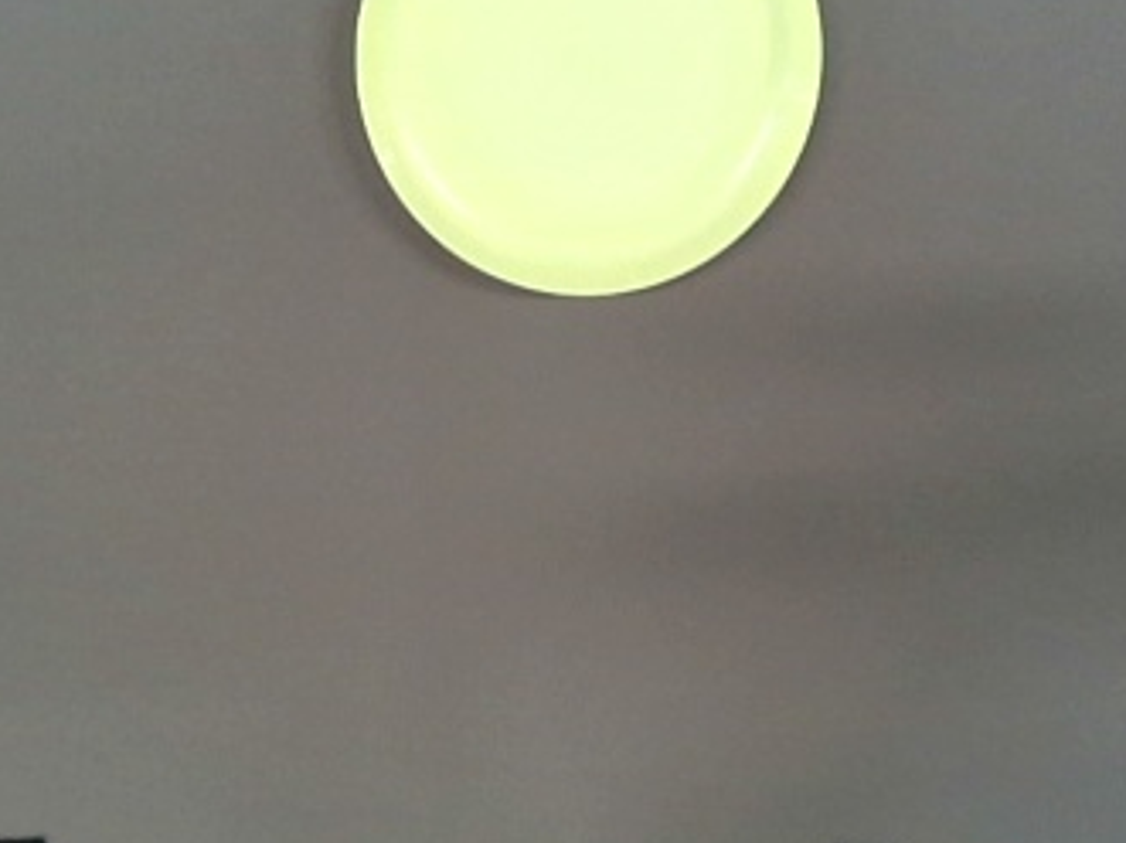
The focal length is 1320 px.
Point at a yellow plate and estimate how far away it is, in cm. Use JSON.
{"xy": [590, 22], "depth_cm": 52.6}
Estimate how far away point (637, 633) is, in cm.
59.9
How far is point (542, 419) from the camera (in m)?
0.571
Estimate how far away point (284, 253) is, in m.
0.545
